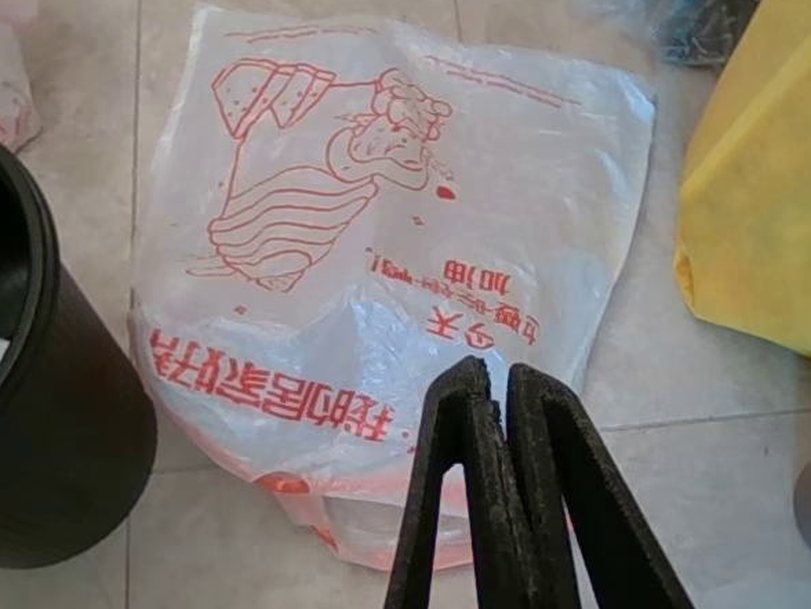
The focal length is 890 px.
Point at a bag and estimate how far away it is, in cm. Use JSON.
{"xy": [382, 232], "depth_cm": 59.6}
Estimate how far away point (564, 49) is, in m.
0.759
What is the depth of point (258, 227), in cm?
63.5
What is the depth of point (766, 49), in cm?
55.0
